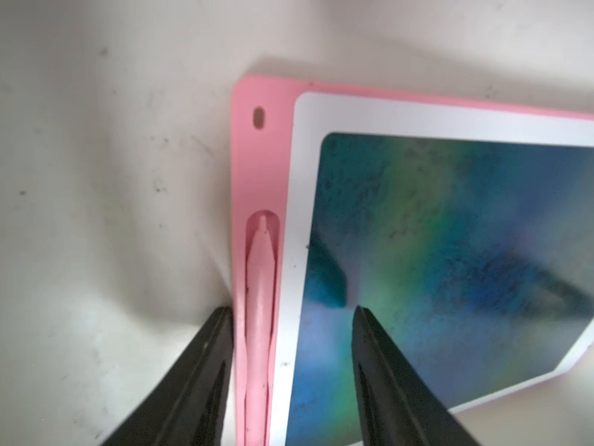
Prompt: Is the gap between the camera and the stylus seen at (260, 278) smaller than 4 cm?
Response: No

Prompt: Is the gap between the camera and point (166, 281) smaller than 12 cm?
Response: Yes

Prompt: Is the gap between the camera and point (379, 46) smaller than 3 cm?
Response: No

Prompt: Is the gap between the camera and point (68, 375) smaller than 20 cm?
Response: Yes

